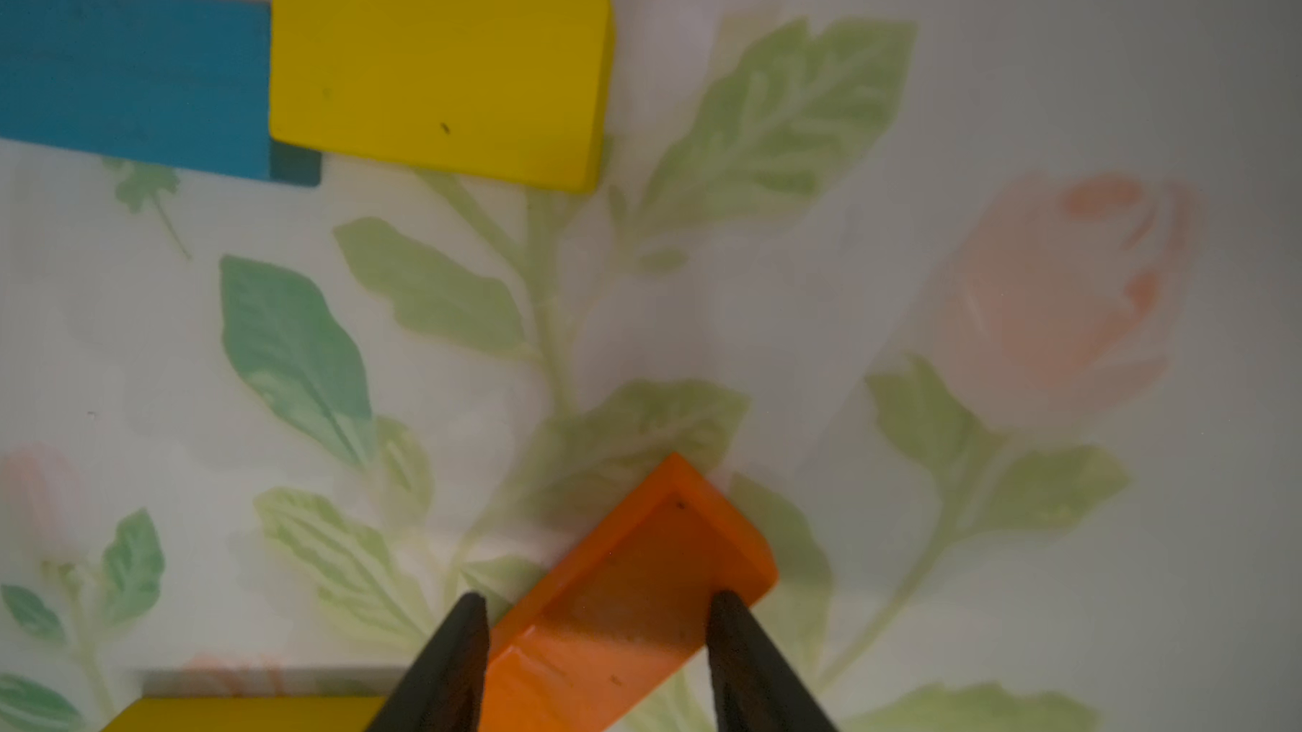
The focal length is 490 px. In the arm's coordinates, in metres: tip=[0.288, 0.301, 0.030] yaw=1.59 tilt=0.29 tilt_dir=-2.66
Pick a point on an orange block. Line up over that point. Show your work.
Orange block: pixel (629, 591)
Spot straight below the gripper: (603, 599)
Error right in the image ≈ 0.005 m
Error up in the image ≈ 0.002 m
Image right, in the arm's axes = (cos(yaw), sin(yaw)) = (cos(1.59), sin(1.59)) = (-0.019, 1.000)
Image up, in the arm's axes = (-sin(yaw), cos(yaw)) = (-1.000, -0.019)
Move = error right × image right + error up × image up = 0.005 × (-0.019, 1.000) + 0.002 × (-1.000, -0.019) = (-0.002, 0.005) m
New position = tip + move = (0.288, 0.301) + (-0.002, 0.005) = (0.286, 0.306) m
Length of the move = √((-0.002)² + 0.005²) = 0.005 m
Lined up already (within 0.02 m)? 0.005 < 0.02, so yes
